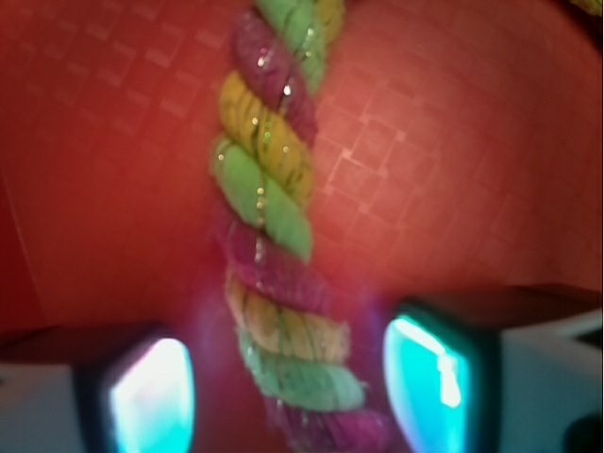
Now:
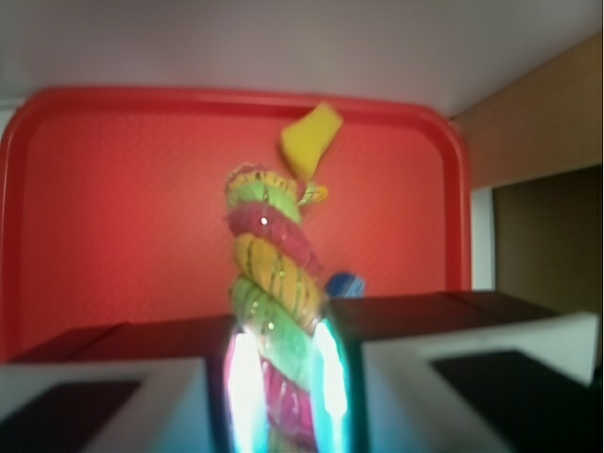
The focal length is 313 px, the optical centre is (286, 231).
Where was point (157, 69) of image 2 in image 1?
out of view
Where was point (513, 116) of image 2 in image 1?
out of view
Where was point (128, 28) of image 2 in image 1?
out of view
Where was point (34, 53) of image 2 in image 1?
out of view
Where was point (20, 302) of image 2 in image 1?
out of view
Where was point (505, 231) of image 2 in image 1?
out of view
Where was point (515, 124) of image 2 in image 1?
out of view
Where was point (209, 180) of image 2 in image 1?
out of view
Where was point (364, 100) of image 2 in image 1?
out of view
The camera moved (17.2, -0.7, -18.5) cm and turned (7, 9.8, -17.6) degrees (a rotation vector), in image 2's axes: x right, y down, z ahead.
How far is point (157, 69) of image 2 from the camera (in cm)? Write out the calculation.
In image 1: out of view, so can't triangulate
Depth by eye ~ 23.4 cm
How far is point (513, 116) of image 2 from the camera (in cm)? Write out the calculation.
In image 1: out of view, so can't triangulate
Depth by eye ~ 24.3 cm
